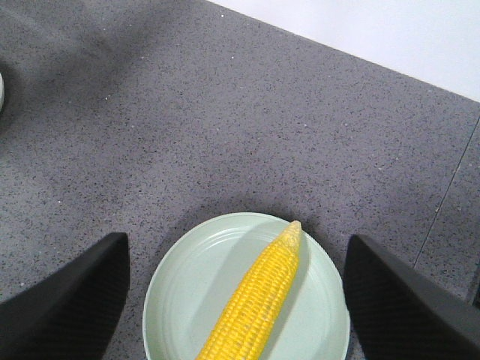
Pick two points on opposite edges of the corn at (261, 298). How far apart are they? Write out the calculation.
Physical size ≈ 4.2 cm
Endpoints: (238, 285), (279, 309)
Size in the image = √((279 − 238)² + (309 − 285)²) = 48 px
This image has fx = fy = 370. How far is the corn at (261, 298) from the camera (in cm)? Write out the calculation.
Distance = focal length × physical size / size in the image = 370 × 4.2 / 48 = 32.4 cm
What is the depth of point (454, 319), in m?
0.07
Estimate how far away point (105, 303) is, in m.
0.10
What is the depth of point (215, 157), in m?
0.47
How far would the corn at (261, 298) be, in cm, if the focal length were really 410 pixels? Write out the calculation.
Distance = focal length × physical size / size in the image = 410 × 4.2 / 48 = 35.9 cm
